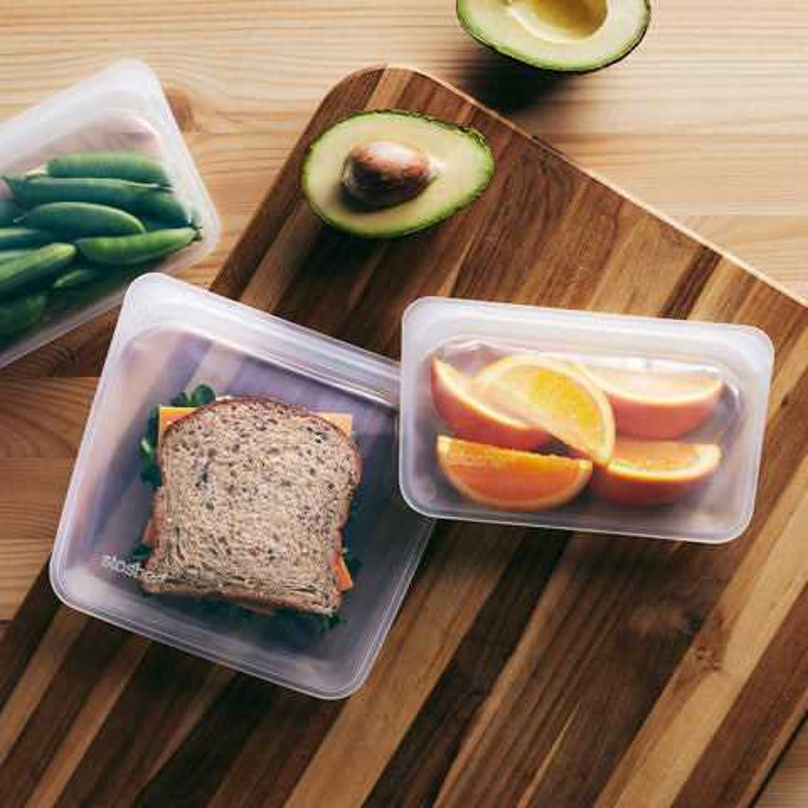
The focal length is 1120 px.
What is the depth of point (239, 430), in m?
0.591
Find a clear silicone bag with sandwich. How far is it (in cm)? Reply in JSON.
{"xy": [239, 492], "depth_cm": 58.9}
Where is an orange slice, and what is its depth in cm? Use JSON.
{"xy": [510, 475], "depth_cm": 56.4}
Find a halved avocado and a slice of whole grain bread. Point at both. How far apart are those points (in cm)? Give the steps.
Halved avocado: pixel (372, 175), depth ≈ 55.9 cm
Slice of whole grain bread: pixel (253, 505), depth ≈ 59.0 cm
Gap across the image ≈ 18.0 cm
Depth gap = 59.0 - 55.9 = 3.1 cm
Straight-line distance = √(gap across the image² + depth gap²) = √(18.0² + 3.1²) = 18.3 cm
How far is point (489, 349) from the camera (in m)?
0.585
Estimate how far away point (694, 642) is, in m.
0.613
